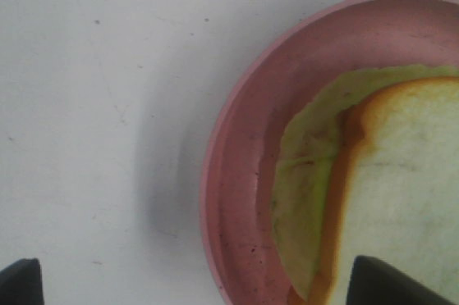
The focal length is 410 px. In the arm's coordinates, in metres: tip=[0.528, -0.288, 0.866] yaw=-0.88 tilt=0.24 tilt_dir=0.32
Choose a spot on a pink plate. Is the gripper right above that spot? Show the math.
Pink plate: at (379, 33)
Where the gripper would land: (173, 208)
Error right in the image ≈ 0.107 m
Error up in the image ≈ 0.096 m
Image right, in the arm's axes = (cos(yaw), sin(yaw)) = (cos(-0.88), sin(-0.88)) = (0.637, -0.771)
Image up, in the arm's axes = (-sin(yaw), cos(yaw)) = (0.771, 0.637)
Move = error right × image right + error up × image up = 0.107 × (0.637, -0.771) + 0.096 × (0.771, 0.637) = (0.142, -0.021) m
New position = tip + move = (0.528, -0.288) + (0.142, -0.021) = (0.670, -0.309) m
Length of the move = √(0.142² + (-0.021)²) = 0.144 m
Lined up (within 0.02 m)? 0.144 ≥ 0.02, so no
